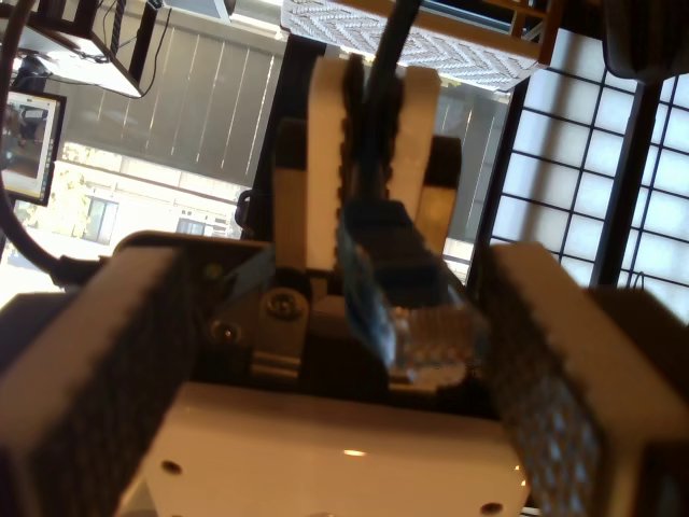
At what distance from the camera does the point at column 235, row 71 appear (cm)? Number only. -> 287.5
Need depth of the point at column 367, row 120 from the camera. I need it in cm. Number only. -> 13.2
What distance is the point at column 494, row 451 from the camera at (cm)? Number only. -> 10.9
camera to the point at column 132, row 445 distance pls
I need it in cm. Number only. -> 8.8
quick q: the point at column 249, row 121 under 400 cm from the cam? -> Yes.
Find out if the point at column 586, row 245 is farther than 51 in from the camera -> Yes.
